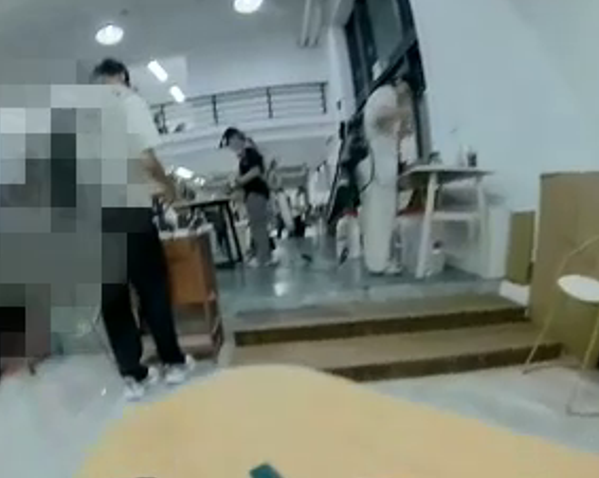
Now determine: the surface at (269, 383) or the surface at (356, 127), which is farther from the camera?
the surface at (356, 127)
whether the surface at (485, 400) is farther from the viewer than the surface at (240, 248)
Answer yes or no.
no
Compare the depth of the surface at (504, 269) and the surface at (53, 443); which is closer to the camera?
the surface at (53, 443)
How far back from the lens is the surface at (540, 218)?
1.87 m
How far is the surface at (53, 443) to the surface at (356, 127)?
2.70 m
